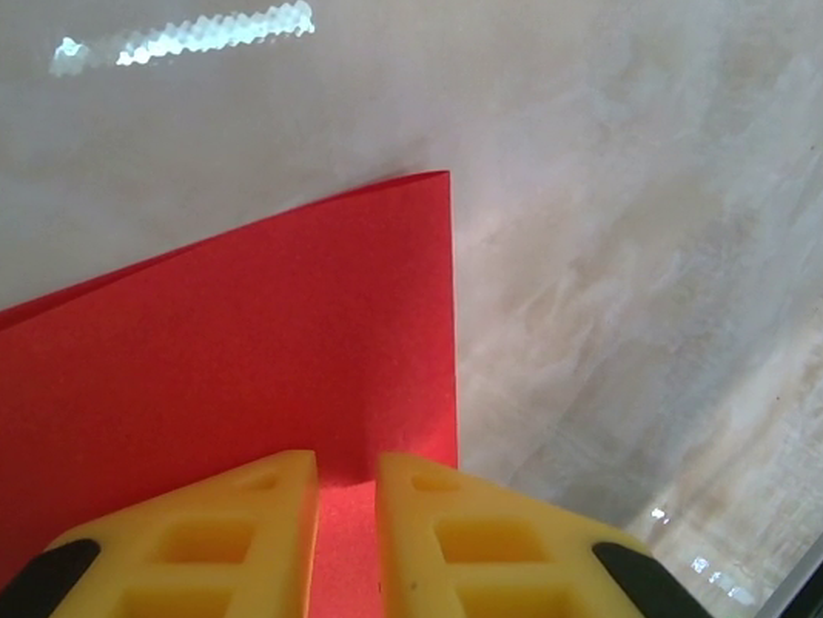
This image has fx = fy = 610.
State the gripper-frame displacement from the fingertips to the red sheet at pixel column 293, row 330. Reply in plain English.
1 cm to the left, 3 cm up and 0 cm forward from the fingertips.

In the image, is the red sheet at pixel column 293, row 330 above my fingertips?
Yes.

